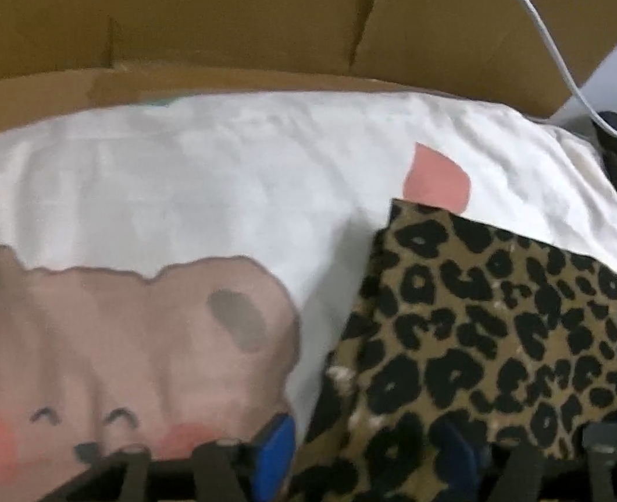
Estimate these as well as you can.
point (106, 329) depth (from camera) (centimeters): 20.0
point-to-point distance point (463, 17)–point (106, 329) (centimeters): 34.3
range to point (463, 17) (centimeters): 30.8
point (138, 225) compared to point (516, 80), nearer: point (138, 225)
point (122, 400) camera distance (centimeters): 18.4
